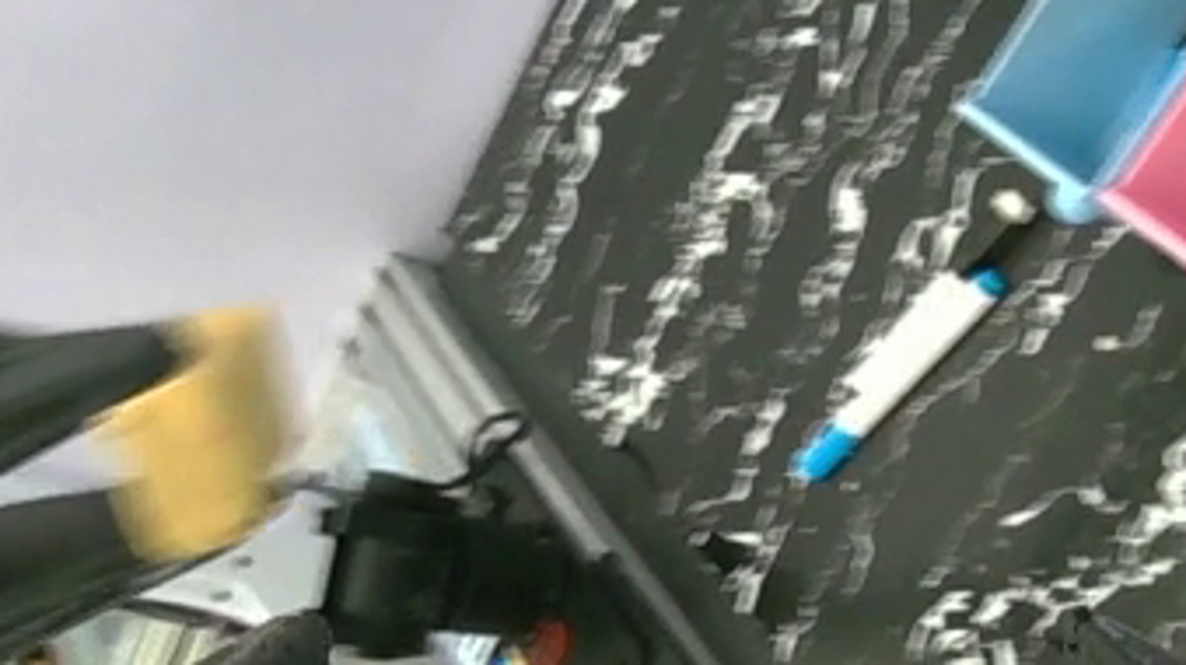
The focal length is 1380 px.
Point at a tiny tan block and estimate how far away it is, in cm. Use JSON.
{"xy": [201, 446], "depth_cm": 16.6}
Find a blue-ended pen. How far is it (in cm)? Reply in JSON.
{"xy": [953, 306], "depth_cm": 56.9}
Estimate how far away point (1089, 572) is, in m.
0.509
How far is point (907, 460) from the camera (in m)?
0.582
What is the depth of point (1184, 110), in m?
0.432
